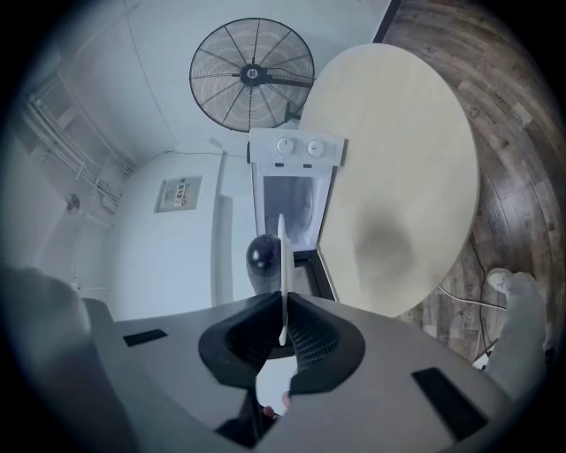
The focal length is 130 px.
- Tell me how far into the scene point (205, 304) sits, measured from the camera. I need it in centimeters. Format: JSON
- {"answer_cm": 96.2}
- Say the depth of point (246, 111). I need it in centimeters. Format: JSON
- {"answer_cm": 72.4}
- What's the distance to point (336, 272) from the camera position? I need it in centimeters. Format: JSON
- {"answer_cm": 42.8}
- Work out how far point (318, 137) is from point (358, 156). I need it in centimeters. Format: JSON
- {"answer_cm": 10.9}
- depth from camera for point (342, 272)
I need it in centimeters. Format: JSON
- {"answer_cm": 39.2}
- Which is nearer in depth, point (214, 210) or point (358, 156)? Format: JSON
- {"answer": "point (358, 156)"}
